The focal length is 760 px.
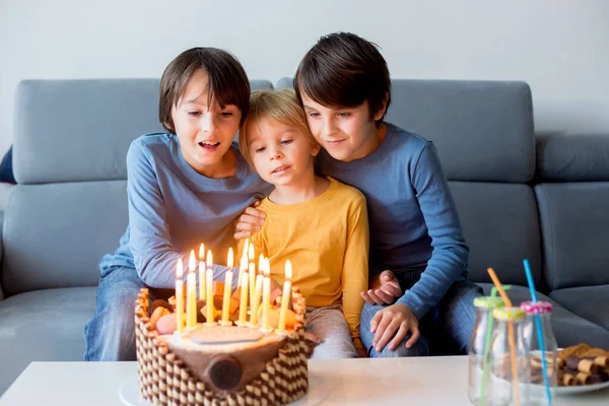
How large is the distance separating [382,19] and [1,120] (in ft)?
4.60

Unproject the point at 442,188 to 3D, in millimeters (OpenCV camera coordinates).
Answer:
(337, -36, 1867)

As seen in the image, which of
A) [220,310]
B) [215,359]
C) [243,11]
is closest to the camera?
[215,359]

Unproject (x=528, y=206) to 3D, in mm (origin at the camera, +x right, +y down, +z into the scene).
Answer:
(724, 11, 2467)

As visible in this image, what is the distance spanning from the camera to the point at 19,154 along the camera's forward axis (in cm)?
238

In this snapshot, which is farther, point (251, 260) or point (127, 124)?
point (127, 124)

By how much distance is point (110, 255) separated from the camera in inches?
79.4

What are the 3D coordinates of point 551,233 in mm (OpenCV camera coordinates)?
(796, 100, 2455)

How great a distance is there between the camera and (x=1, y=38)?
2656mm

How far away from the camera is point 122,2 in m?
2.66

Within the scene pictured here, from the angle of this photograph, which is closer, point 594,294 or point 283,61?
point 594,294

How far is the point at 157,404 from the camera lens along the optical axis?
3.86 ft

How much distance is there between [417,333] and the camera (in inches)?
64.9

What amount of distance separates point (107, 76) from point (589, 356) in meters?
1.95

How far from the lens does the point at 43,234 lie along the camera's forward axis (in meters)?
2.30

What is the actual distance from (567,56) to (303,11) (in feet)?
3.32

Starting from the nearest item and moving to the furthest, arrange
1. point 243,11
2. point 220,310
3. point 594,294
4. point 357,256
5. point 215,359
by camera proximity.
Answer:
point 215,359 → point 220,310 → point 357,256 → point 594,294 → point 243,11

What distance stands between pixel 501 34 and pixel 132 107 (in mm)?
1380

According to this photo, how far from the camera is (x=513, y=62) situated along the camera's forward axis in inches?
112

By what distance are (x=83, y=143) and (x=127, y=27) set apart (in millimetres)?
540

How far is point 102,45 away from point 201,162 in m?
1.03

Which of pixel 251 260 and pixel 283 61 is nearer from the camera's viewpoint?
pixel 251 260

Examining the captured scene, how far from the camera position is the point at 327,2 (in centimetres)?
273
